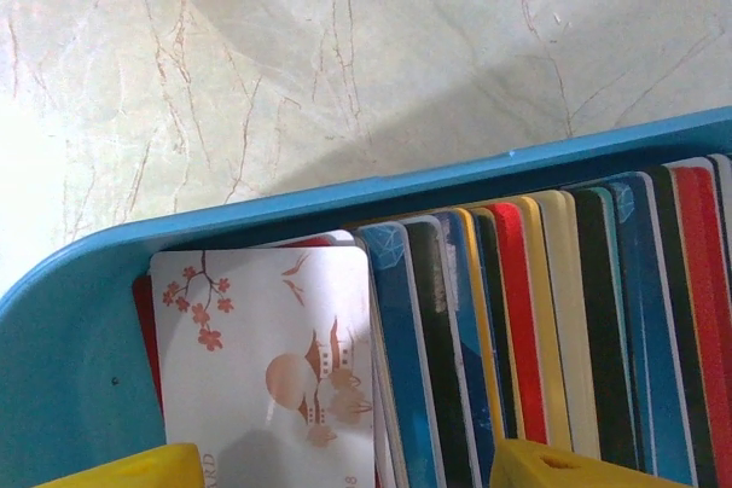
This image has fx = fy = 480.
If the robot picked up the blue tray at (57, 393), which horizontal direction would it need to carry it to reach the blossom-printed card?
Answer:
Right
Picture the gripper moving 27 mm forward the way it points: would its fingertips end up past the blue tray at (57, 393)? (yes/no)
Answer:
Yes
